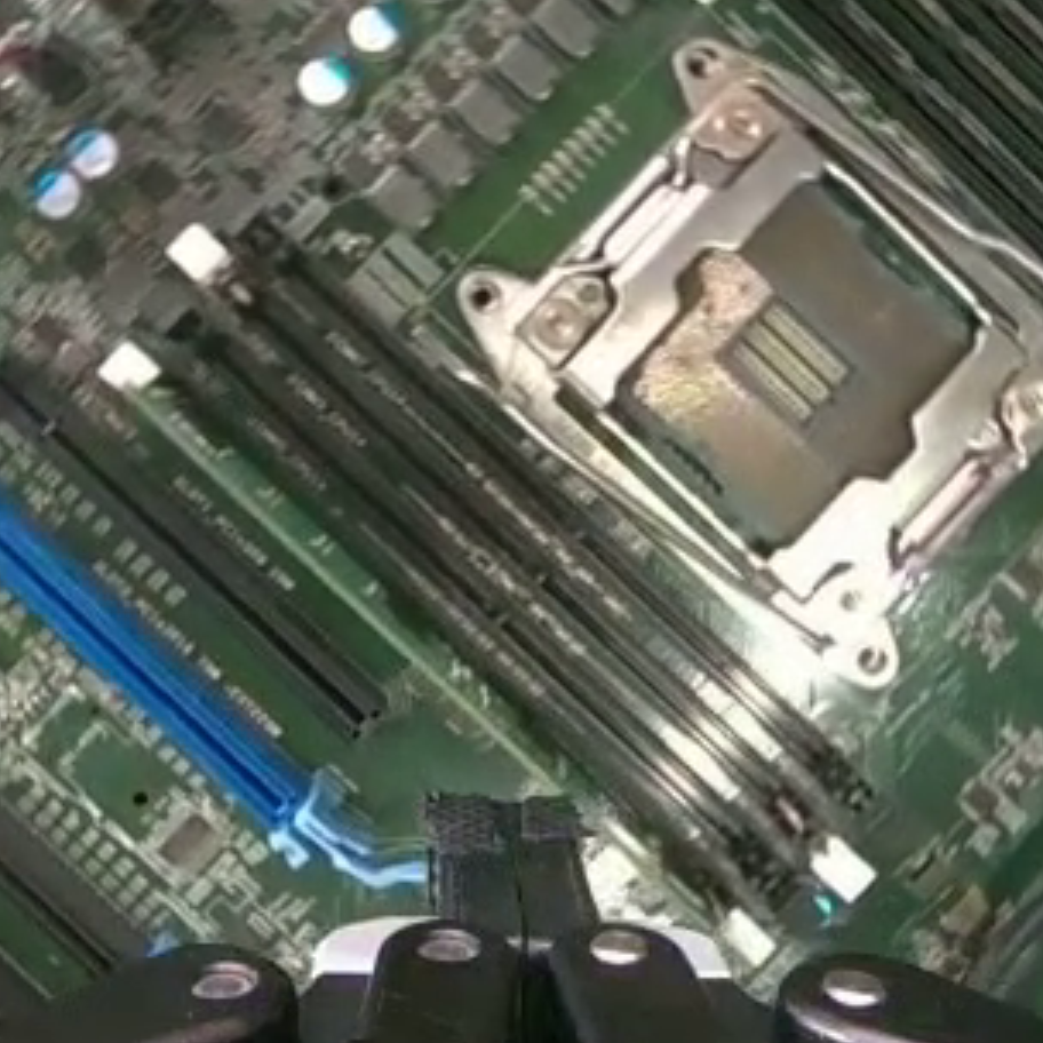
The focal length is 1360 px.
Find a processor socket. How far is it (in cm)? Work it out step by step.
Location: (777, 344)
Endpoints: (655, 522), (923, 187)
Size in the image = sqrt((923 - 655)^2 + (522 - 187)^2) = 429 px
True size: about 7.6 cm
Depth = focal length * true size / size in the image = 1360 * 7.6 / 429 = 24.1 cm
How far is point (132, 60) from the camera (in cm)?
24.2
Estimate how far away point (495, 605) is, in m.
0.239
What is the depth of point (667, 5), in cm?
24.3
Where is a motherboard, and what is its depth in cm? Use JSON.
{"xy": [571, 276], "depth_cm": 24.0}
